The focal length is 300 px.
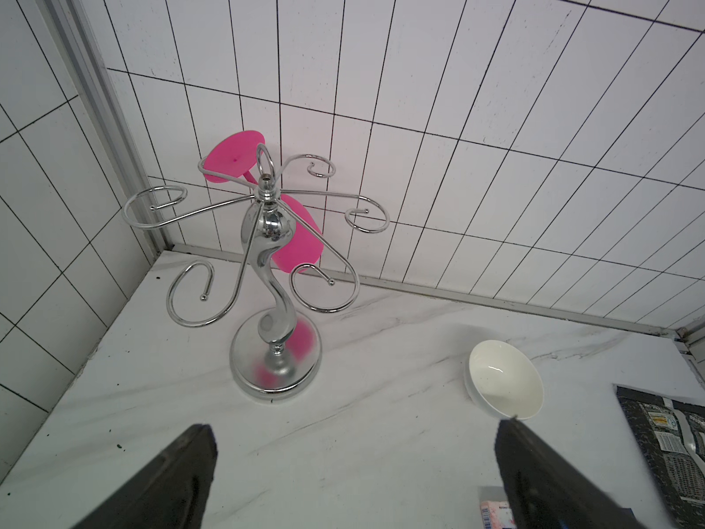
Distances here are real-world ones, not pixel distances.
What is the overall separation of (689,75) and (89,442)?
0.86m

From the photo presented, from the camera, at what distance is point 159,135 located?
0.46 meters

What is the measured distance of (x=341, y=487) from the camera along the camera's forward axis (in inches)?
15.37

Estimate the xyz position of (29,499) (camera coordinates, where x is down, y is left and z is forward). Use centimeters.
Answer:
(25.2, 37.2, 32.8)

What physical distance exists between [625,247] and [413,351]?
16.84 inches

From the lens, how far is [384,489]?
0.40m

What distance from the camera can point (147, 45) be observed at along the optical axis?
14.86 inches

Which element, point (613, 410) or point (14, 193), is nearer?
point (14, 193)

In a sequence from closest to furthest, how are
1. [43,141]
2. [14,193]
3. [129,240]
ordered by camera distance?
[14,193] < [43,141] < [129,240]

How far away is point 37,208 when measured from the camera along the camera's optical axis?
0.36 m

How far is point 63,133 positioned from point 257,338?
36.8cm

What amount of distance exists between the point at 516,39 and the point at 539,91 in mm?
72

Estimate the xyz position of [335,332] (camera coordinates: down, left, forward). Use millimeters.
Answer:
(115, 30, 533)

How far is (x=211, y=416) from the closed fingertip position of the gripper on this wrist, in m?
0.40

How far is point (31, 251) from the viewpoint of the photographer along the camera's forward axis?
357mm

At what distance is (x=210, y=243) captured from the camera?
1.983ft

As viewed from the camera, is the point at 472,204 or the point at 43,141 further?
the point at 472,204

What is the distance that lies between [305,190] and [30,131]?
13.54 inches

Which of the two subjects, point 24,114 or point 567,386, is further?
point 567,386

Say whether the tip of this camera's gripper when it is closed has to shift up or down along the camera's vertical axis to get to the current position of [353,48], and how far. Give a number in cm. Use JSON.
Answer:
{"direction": "up", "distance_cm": 30.3}

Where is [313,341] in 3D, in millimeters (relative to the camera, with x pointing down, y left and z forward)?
(122, 66, 498)

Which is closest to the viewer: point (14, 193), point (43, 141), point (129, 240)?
point (14, 193)

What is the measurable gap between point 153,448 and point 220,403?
89 mm

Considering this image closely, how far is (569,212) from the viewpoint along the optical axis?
20.24 inches

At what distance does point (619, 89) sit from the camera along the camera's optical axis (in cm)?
38.6

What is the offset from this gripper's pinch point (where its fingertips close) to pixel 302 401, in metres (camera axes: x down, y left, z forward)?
(0.145, 0.074, 0.354)

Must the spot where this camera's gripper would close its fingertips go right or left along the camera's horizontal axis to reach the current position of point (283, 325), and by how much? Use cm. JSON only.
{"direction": "left", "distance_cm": 9.3}
